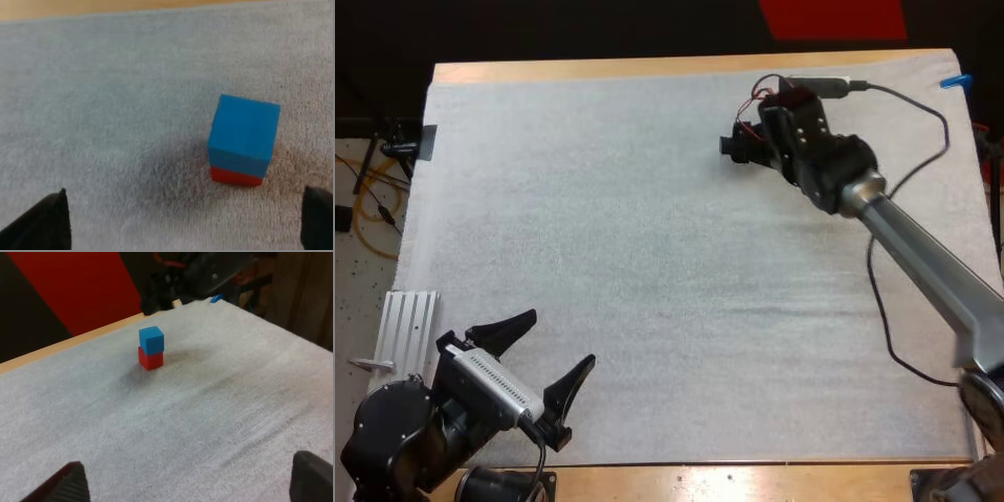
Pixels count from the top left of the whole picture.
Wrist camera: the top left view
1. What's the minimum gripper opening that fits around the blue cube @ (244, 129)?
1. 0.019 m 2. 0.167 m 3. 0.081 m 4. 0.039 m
4.
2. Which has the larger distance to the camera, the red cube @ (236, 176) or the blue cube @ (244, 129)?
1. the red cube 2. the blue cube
1.
